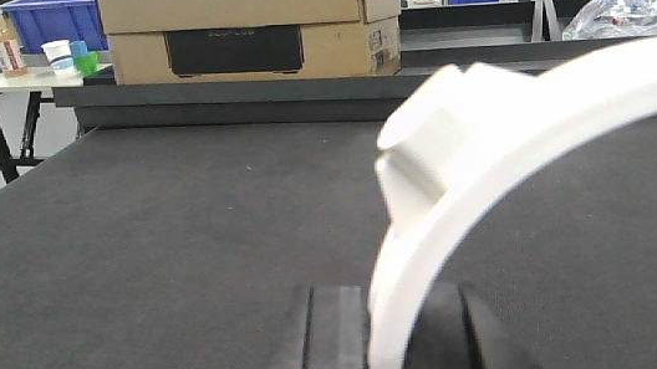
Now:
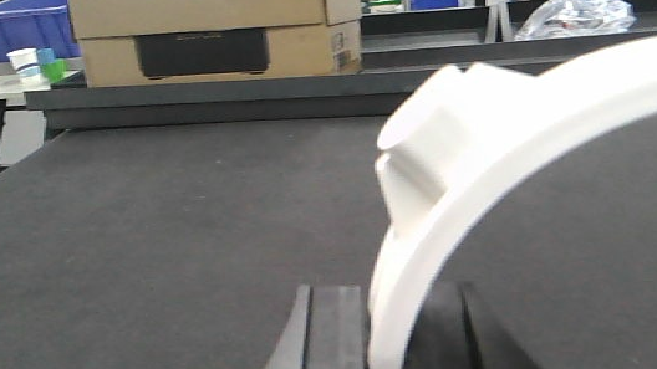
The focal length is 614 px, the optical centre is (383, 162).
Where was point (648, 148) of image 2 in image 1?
out of view
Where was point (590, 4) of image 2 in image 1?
[644, 0]
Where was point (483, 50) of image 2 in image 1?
[529, 49]
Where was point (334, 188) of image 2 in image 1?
[370, 200]
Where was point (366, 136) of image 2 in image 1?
hidden
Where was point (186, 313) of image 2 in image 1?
[208, 342]
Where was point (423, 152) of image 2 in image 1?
moved
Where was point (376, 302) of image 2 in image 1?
on the gripper
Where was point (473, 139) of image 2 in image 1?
moved
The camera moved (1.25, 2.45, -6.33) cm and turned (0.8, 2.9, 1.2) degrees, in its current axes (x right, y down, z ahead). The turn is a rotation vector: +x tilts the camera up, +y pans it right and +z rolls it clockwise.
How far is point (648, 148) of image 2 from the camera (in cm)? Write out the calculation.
Match in image 1: out of view, so can't triangulate
Depth ≈ 82.0 cm
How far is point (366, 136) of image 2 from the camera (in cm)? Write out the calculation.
Match in image 1: hidden, so can't triangulate
Depth ≈ 97.3 cm
